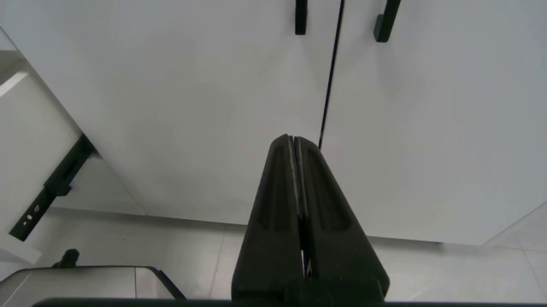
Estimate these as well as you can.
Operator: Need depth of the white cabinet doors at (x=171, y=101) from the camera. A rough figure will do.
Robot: around 410 mm
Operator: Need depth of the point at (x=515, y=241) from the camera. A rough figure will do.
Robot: around 697 mm
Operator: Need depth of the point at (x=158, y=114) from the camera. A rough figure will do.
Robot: around 434 mm
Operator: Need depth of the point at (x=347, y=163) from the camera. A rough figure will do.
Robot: around 441 mm
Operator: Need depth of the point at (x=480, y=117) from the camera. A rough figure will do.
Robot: around 342 mm
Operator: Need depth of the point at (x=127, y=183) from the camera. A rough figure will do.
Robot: around 607 mm
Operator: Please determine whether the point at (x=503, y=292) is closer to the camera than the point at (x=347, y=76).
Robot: no
